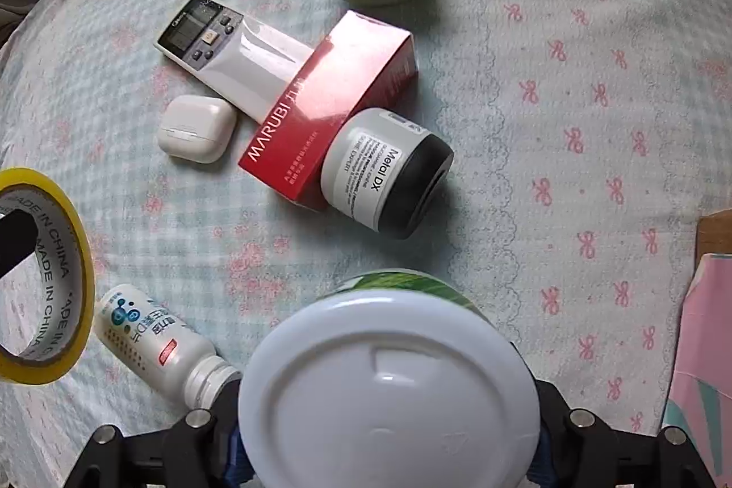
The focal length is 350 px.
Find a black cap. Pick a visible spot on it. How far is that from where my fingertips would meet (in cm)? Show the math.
Where the fingertips would meet: pixel (390, 354), depth: about 12.9 cm
Black cap: pixel (417, 186), depth: about 16.5 cm
Forward = object depth - fingertip depth = 16.5 - 12.9 = 3.6 cm
Right of the fingertips: about 1.3 cm
Down from the fingertips: about -7.1 cm
Distance = sqrt(forward^2 + right^2 + down^2) = sqrt(3.6^2 + 1.3^2 + (-7.1)^2) = 8.1 cm
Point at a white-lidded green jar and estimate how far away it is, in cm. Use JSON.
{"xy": [387, 416], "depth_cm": 6.5}
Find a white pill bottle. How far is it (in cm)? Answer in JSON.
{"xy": [154, 342], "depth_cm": 18.8}
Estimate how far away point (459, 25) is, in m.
0.20
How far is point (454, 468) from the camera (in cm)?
6.4
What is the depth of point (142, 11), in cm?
22.7
